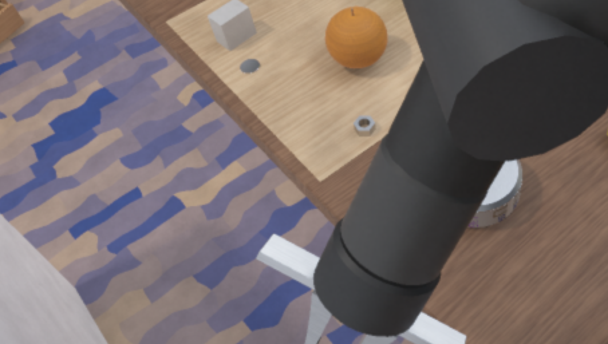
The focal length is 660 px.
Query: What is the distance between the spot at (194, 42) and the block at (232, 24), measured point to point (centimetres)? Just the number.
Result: 6.4
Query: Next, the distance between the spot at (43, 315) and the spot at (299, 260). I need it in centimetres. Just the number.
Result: 75.3
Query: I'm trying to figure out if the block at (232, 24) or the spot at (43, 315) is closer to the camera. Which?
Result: block at (232, 24)
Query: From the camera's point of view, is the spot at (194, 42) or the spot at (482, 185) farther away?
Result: spot at (194, 42)
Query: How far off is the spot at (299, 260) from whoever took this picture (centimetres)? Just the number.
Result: 38.2
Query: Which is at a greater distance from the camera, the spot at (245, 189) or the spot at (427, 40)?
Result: spot at (245, 189)
